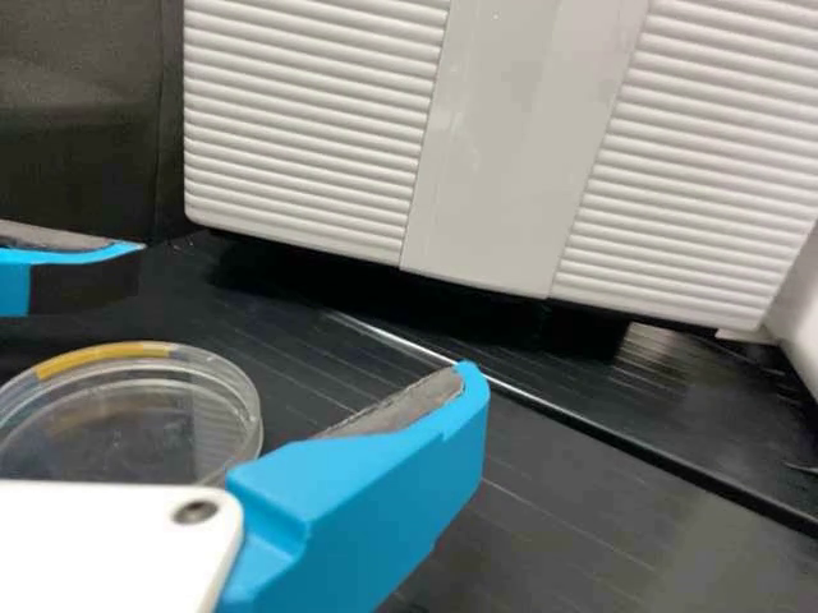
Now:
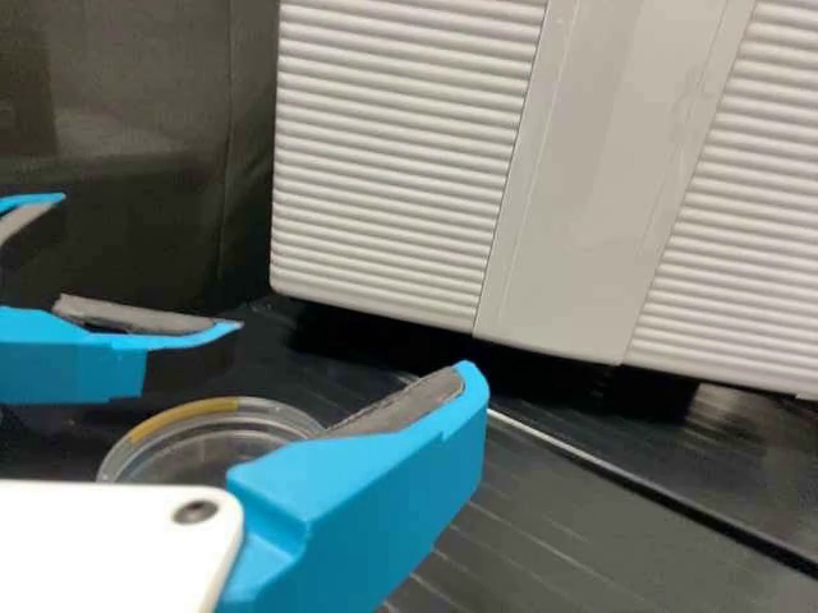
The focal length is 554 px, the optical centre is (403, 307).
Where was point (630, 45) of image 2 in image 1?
out of view
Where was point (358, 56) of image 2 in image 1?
out of view
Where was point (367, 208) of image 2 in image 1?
[283, 124]
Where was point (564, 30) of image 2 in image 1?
out of view
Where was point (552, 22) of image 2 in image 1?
out of view
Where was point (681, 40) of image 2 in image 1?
out of view
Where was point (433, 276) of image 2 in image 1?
[356, 200]
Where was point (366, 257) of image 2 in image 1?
[284, 179]
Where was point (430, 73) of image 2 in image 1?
out of view
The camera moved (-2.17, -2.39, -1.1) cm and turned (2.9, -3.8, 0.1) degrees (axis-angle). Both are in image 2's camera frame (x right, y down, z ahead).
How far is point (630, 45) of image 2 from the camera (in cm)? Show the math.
Same point in image 1: out of view, so can't triangulate
Depth ~ 24.3 cm
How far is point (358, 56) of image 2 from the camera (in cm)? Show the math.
Same point in image 1: out of view, so can't triangulate
Depth ~ 26.5 cm
